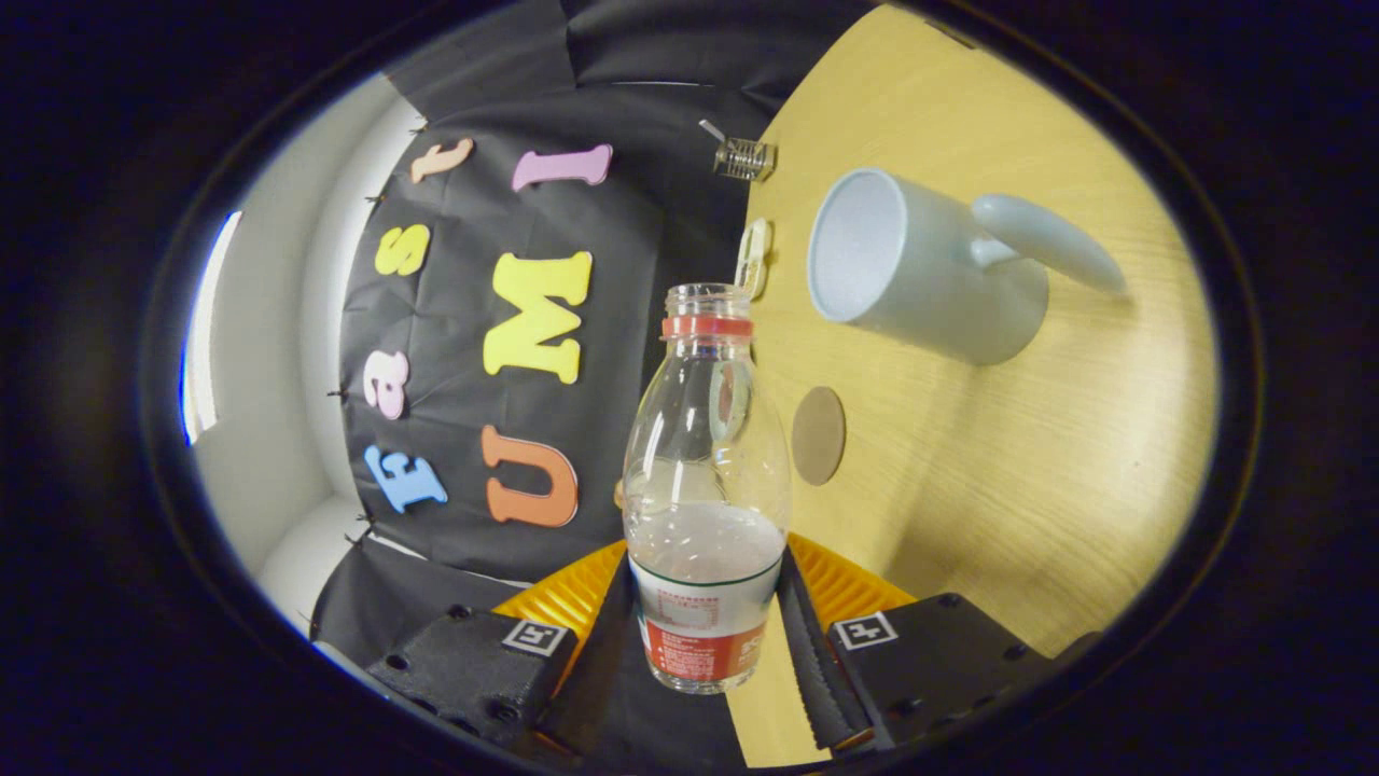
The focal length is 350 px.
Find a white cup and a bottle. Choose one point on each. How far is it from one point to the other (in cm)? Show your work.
White cup: at (927, 273), depth ≈ 9.5 cm
Bottle: at (706, 467), depth ≈ 10.0 cm
Gap across the image ≈ 10.4 cm
Depth gap = 10.0 − 9.5 = 0.5 cm
Total distance = √(gap across the image² + depth gap²) = √(10.4² + 0.5²) = 10.4 cm
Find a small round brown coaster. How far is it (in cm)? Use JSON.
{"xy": [821, 429], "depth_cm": 29.5}
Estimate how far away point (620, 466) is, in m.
0.828
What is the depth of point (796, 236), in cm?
40.3
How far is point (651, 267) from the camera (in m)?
0.736
